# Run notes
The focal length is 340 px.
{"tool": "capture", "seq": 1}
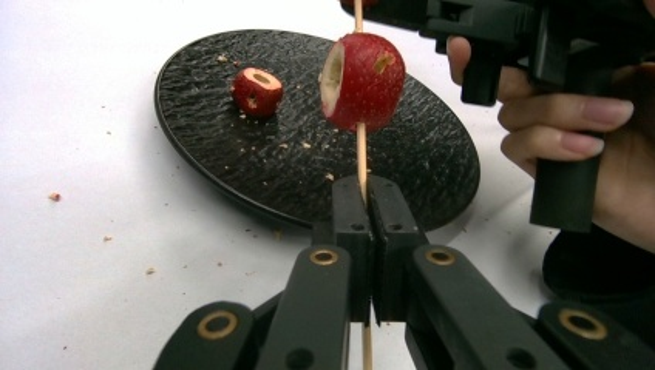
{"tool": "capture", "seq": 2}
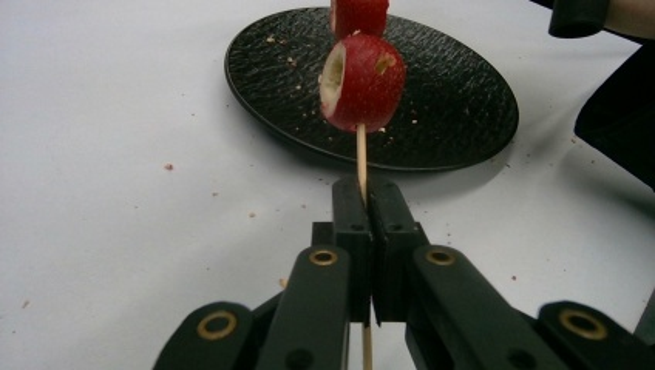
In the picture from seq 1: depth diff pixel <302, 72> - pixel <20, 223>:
0.128 m
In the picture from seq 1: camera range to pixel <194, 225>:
0.155 m
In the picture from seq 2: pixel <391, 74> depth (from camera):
0.086 m
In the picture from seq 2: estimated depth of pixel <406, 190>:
0.197 m
